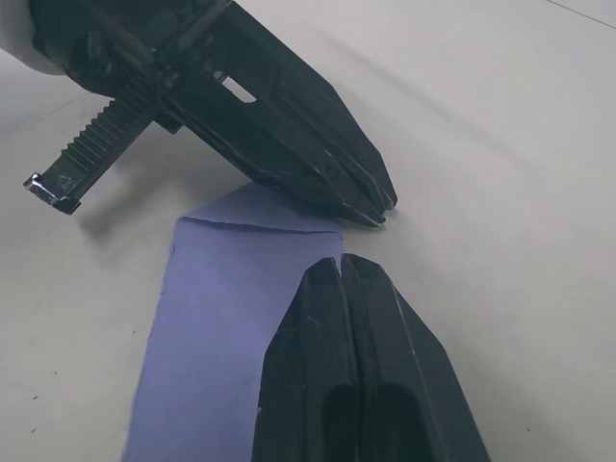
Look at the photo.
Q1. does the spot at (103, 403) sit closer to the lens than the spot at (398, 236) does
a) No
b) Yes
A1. b

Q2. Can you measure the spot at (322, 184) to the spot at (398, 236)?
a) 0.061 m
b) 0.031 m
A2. b

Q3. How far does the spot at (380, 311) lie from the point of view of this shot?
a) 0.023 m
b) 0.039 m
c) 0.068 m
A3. c

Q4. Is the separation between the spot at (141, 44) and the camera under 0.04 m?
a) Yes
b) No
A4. b

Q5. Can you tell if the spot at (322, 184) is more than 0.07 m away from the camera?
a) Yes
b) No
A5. a

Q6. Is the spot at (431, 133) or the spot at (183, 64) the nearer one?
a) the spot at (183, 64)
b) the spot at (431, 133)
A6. a

